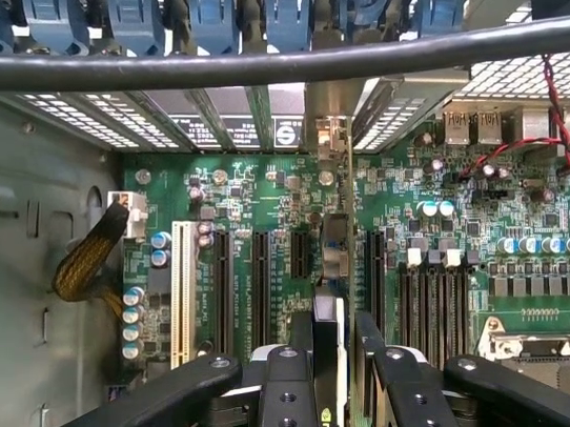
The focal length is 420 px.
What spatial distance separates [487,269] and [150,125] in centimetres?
18.9

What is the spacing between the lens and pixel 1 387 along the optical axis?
0.468ft

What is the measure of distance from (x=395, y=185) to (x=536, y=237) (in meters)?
0.09

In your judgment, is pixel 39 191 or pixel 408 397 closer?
pixel 408 397

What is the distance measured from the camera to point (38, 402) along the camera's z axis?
0.16m

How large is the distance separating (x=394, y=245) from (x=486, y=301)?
0.06 meters

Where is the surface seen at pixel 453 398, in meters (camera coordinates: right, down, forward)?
(0.041, 0.045, 0.098)

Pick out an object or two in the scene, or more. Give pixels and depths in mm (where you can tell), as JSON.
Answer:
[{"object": "gpu", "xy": [326, 326]}, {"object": "motherboard", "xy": [491, 234], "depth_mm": 227}]

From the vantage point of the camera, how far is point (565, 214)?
0.23 metres

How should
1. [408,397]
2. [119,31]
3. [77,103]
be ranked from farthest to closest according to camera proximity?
[77,103] → [119,31] → [408,397]

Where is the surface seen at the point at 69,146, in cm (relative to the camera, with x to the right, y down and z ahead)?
(-9.6, -3.0, 18.7)

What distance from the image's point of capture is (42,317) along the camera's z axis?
0.17 meters

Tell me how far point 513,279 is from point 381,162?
0.318ft

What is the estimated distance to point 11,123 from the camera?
5.75 inches

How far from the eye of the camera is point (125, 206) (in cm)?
20.4

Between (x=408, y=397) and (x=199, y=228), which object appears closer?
(x=408, y=397)

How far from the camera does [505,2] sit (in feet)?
0.34

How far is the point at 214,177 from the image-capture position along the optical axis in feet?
0.75
